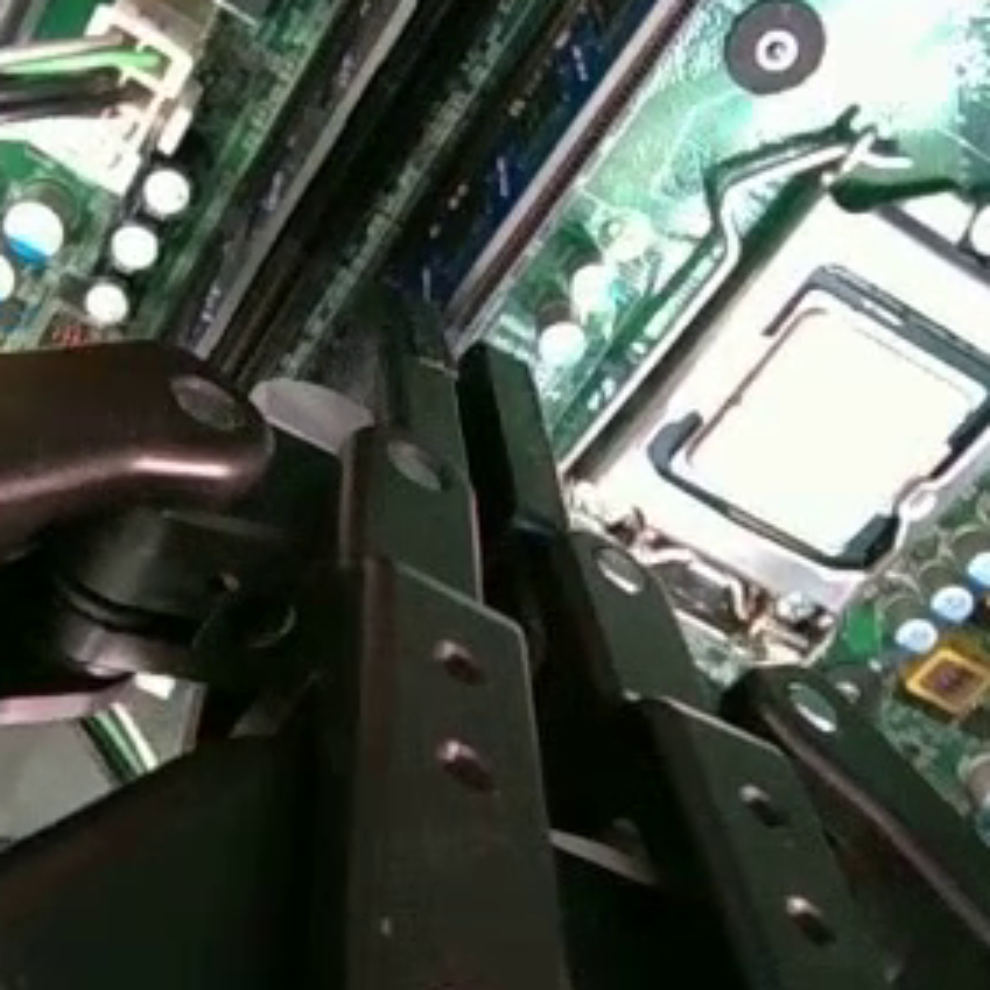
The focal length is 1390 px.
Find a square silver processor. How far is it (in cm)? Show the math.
Pixel: (865, 362)
Endpoints: (690, 548), (964, 248)
Size in the image = sqrt((964 - 690)**2 + (548 - 248)**2) = 406 px
True size ~ 5.5 cm
Distance = focal length * true size / size in the image = 1390 * 5.5 / 406 = 18.8 cm
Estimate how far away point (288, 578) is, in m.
0.115
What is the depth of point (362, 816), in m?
0.077
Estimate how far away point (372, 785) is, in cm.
8.0
